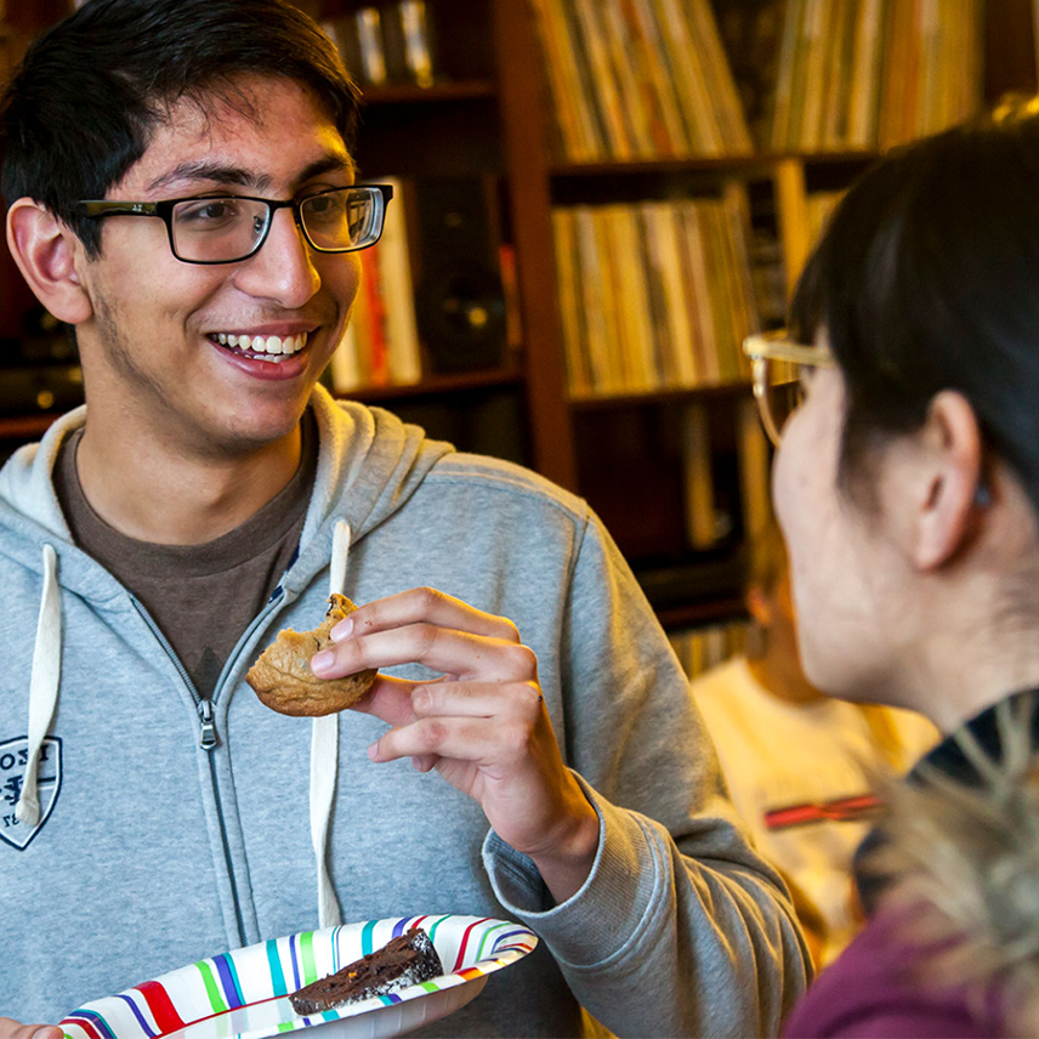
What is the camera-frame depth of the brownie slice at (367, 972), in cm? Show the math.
Opposite edges: (290, 1001), (435, 948)
Real size across the line of sight ≈ 11.9 cm
Apparent size = √((435 − 290)² + (1001 − 948)²) = 154 px
Focal length ≈ 1490 px
Distance from the camera = focal length × real size / apparent size = 1490 × 11.9 / 154 = 115.1 cm
